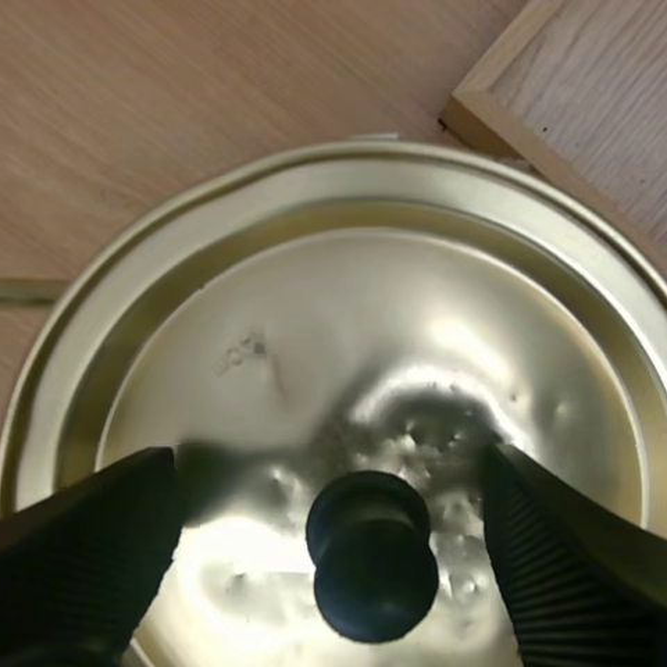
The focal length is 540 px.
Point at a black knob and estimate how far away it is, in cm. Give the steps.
Pixel: (371, 557)
Opposite edges: (314, 565), (429, 548)
Size in the image = √((429 - 314)² + (565 - 548)²) = 116 px
True size ≈ 2.1 cm
Depth = focal length × true size / size in the image = 540 × 2.1 / 116 = 9.8 cm
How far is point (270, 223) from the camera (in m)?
0.119
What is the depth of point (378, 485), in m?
0.115
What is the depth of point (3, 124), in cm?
18.4
